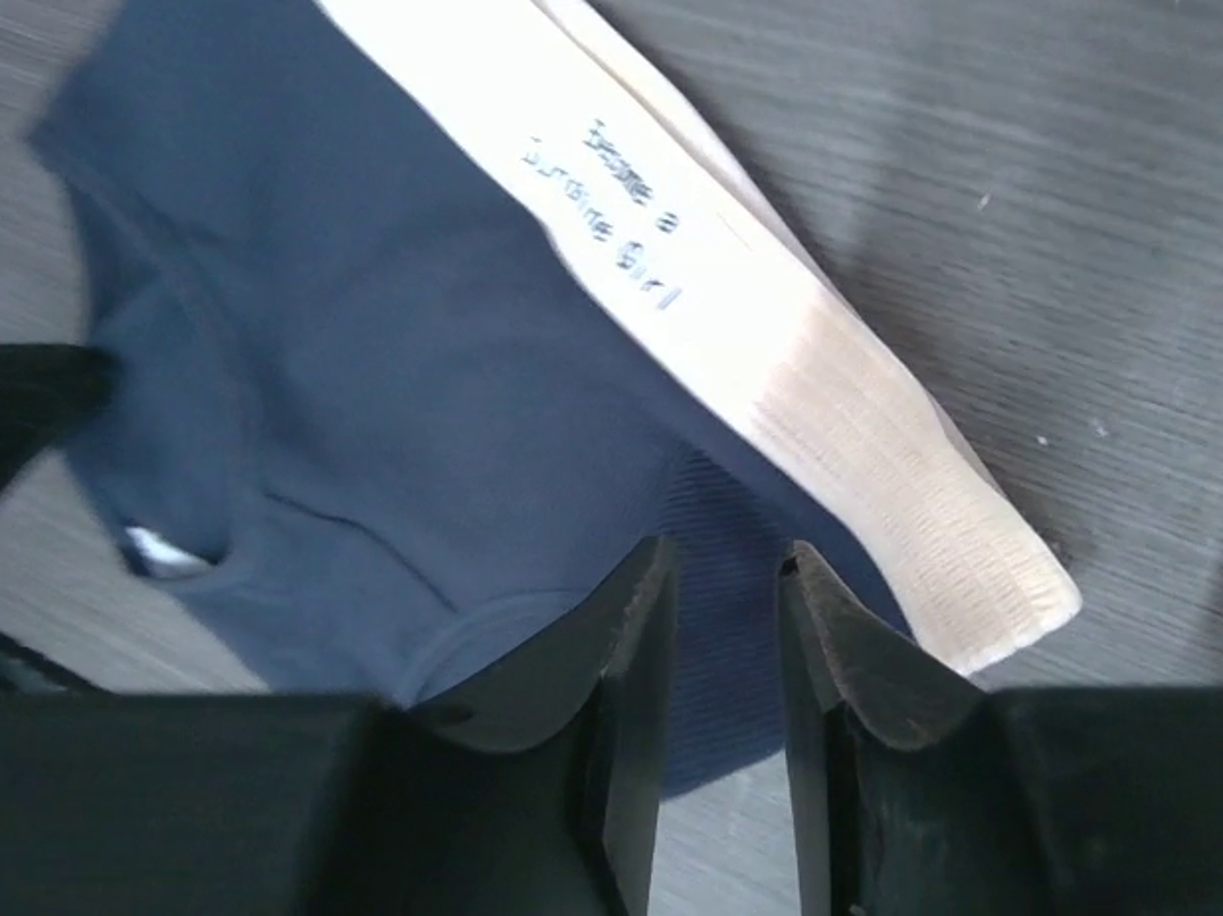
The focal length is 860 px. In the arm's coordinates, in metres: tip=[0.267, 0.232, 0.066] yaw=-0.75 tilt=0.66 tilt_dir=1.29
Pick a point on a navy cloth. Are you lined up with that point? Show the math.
Navy cloth: pixel (394, 432)
Going straight down, the gripper lands at: (788, 480)
Error right in the picture ≈ -0.115 m
Error up in the picture ≈ -0.002 m
Picture right, in the arm's axes = (cos(yaw), sin(yaw)) = (cos(-0.75), sin(-0.75)) = (0.732, -0.682)
Picture up, in the arm's axes = (-sin(yaw), cos(yaw)) = (0.682, 0.732)
Move = error right · picture right + error up · picture up = -0.115 · (0.732, -0.682) + (-0.002) · (0.682, 0.732) = (-0.086, 0.077) m
New position = tip + move = (0.267, 0.232) + (-0.086, 0.077) = (0.181, 0.309) m
Length of the move = √((-0.086)² + 0.077²) = 0.115 m
Lined up (within 0.02 m)? 0.115 ≥ 0.02, so no
